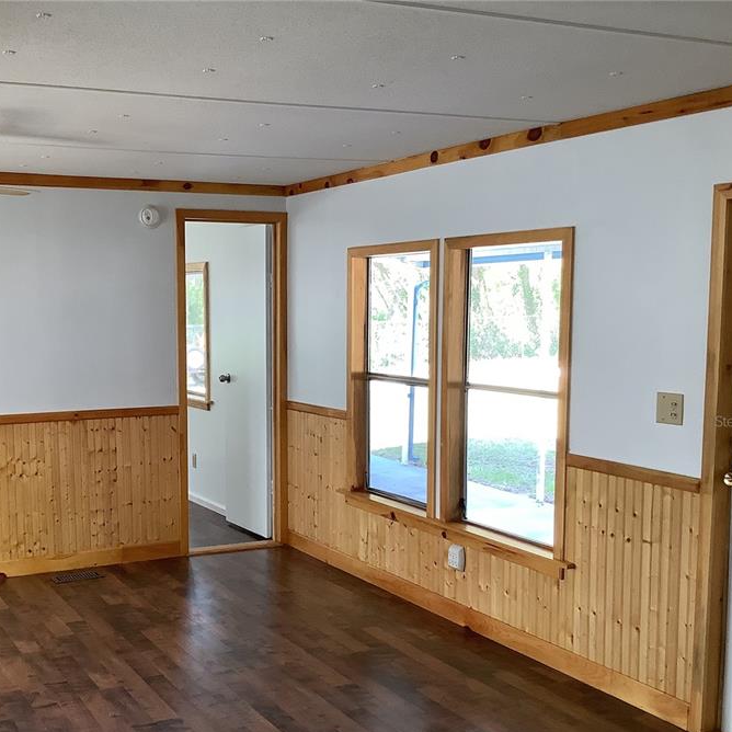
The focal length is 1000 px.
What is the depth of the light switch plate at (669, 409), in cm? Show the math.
Edge pixels: (670, 392), (670, 425)
Real size ≈ 12.0 cm
Apparent size = 425 − 392 = 33 px
Depth = focal length × real size / apparent size = 1000 × 12.0 / 33 = 363.6 cm
